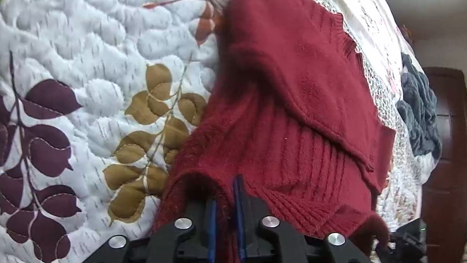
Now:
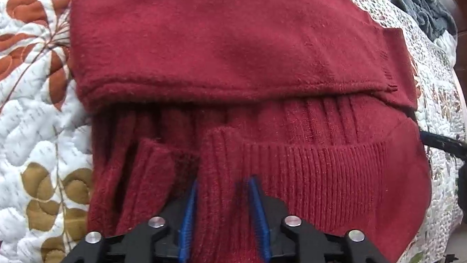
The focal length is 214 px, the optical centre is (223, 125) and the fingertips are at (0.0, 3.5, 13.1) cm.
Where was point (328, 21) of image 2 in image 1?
[353, 100]
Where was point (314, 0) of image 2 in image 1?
[351, 81]
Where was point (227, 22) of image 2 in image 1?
[307, 66]
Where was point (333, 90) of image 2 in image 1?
[342, 143]
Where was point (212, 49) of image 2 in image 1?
[296, 77]
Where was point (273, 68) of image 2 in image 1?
[320, 109]
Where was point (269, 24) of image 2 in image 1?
[326, 81]
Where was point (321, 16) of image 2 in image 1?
[351, 94]
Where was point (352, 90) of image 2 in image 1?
[350, 151]
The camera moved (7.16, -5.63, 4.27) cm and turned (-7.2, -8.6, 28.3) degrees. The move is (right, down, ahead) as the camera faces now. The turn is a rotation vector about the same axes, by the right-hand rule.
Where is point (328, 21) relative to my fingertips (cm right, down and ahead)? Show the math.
Match in image 1: (353, 100)
Lens distortion: too large to triangulate
Depth ≈ 20.8 cm
Right of the camera ≈ 12.2 cm
Down from the camera ≈ -12.2 cm
From the fingertips = (right, down, depth) − fingertips = (12.2, -12.2, 20.8) − (0.0, 3.5, 13.1) = (12.2, -15.7, 7.7) cm
Between the fingers? no
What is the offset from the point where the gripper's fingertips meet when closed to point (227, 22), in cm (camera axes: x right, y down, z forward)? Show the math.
Match in image 1: (307, 66)
Lens distortion: too large to triangulate
Depth ≈ 15.1 cm
Right of the camera ≈ 0.3 cm
Down from the camera ≈ -7.9 cm
From the fingertips = (right, down, depth) − fingertips = (0.3, -7.9, 15.1) − (0.0, 3.5, 13.1) = (0.3, -11.4, 2.0) cm
Between the fingers? no
